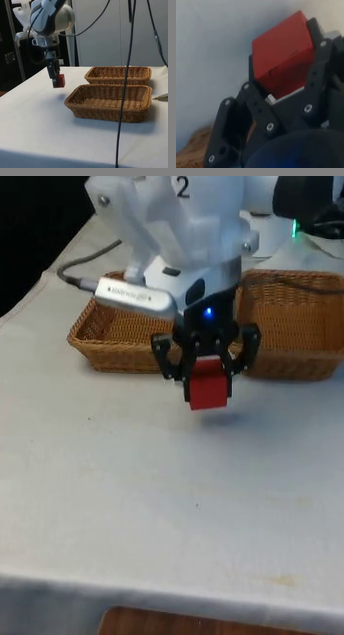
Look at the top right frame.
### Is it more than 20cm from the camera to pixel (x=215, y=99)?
Yes

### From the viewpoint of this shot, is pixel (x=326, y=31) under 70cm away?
Yes

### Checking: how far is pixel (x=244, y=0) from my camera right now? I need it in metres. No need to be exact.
Pixel (x=244, y=0) lies at roughly 0.28m from the camera.

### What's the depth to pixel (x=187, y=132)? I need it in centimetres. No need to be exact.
Measured from the camera, pixel (x=187, y=132) is 42cm away.

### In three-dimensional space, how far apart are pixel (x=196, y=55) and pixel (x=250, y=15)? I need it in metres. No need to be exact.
The vector from pixel (x=196, y=55) to pixel (x=250, y=15) has a length of 0.08m.

